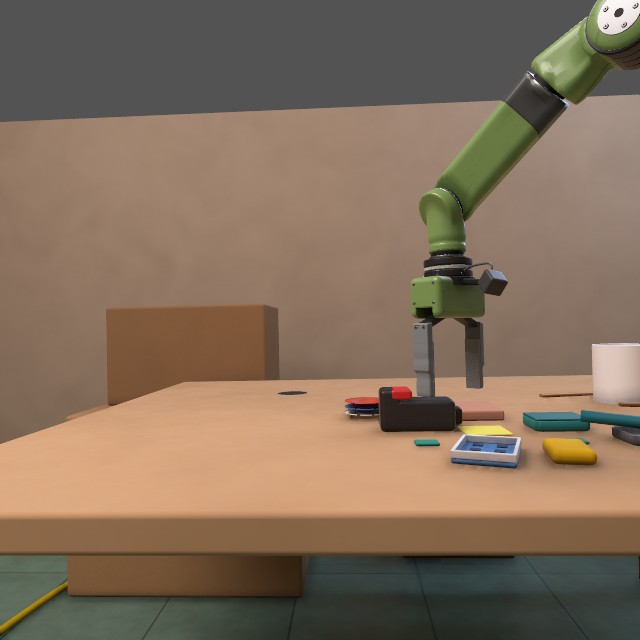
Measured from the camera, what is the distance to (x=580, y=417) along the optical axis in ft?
2.961

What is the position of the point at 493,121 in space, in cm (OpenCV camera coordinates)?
(20.7, -23.7, 63.3)

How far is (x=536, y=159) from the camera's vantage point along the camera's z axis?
9.706ft

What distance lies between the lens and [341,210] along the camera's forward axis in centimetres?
301.1

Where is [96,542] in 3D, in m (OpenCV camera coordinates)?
(-0.247, 0.246, 0.586)

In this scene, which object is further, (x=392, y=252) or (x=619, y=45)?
(x=392, y=252)

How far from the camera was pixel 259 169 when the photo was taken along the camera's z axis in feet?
9.970

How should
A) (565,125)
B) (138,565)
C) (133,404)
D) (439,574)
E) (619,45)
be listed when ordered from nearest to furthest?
(619,45), (133,404), (138,565), (439,574), (565,125)

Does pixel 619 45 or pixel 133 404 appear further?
pixel 133 404

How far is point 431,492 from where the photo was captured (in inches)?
24.86

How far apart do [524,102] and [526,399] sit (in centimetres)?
94.9

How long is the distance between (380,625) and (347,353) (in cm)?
153.1

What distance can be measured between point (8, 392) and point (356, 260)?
216.8 centimetres

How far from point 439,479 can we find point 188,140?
283.5 centimetres

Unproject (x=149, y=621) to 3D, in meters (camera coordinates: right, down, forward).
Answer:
(-0.558, 0.986, 1.734)

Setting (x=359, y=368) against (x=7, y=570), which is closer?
(x=7, y=570)

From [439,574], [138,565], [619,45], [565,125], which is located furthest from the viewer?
[565,125]

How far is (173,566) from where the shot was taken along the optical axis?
187.9 cm

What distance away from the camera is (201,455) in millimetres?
843

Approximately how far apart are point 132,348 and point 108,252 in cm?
117.0

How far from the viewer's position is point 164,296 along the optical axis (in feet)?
10.033

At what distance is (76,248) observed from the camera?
308.9 cm

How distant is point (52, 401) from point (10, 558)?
40.39 inches
